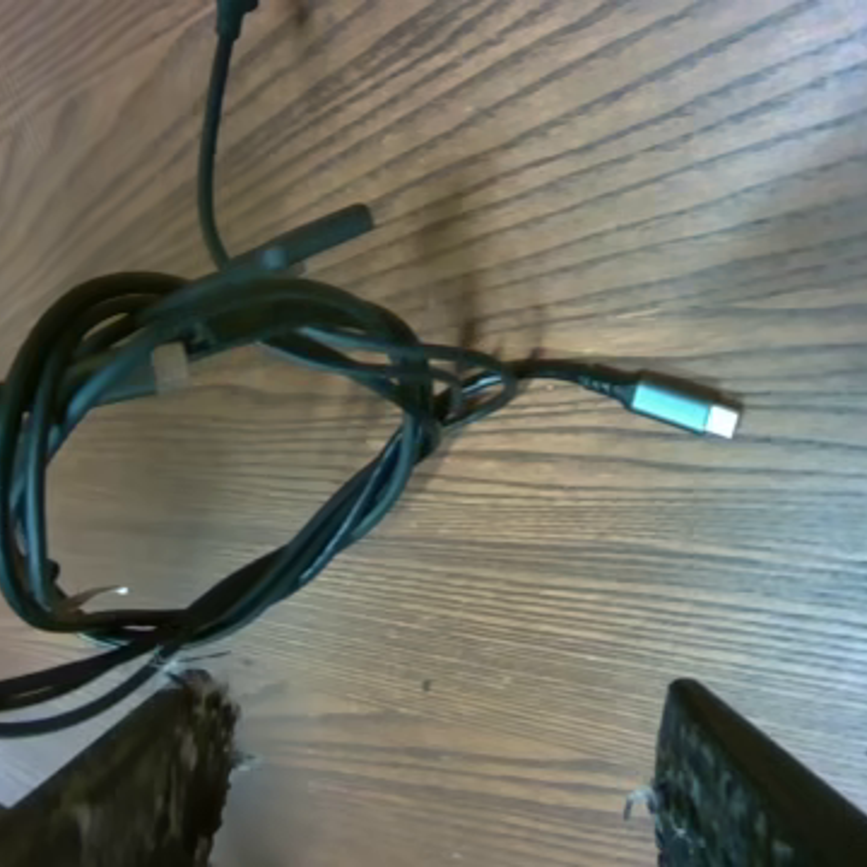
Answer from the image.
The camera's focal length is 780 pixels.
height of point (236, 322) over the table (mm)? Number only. 85
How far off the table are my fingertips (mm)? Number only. 140
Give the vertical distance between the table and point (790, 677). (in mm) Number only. 0
